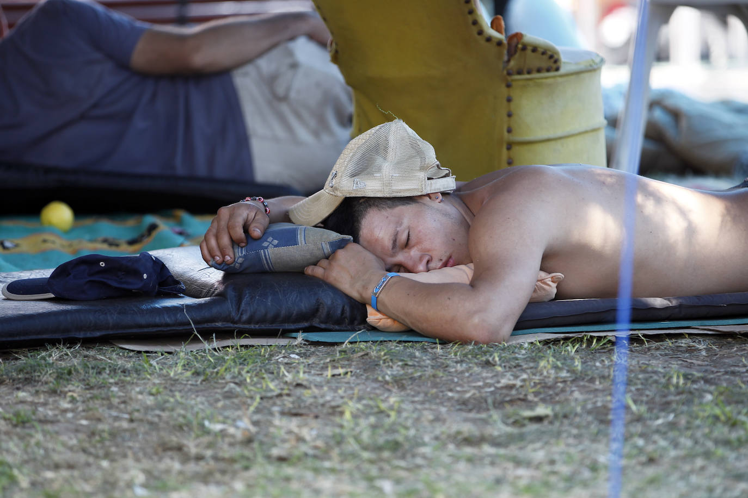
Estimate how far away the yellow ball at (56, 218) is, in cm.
840.6
